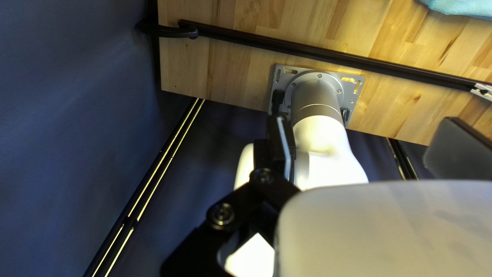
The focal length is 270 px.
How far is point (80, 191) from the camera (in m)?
0.462
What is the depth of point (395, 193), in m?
0.076
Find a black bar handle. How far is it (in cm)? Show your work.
Pixel: (149, 28)
Opposite edges: (136, 25), (198, 34)
Span in the image = sqrt((198 - 136)^2 + (34 - 25)^2) = 63 px
True span: about 12.0 cm
Distance from the camera = focal length * true span / span in the image = 270 * 12.0 / 63 = 51.4 cm
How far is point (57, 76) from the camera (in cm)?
35.6
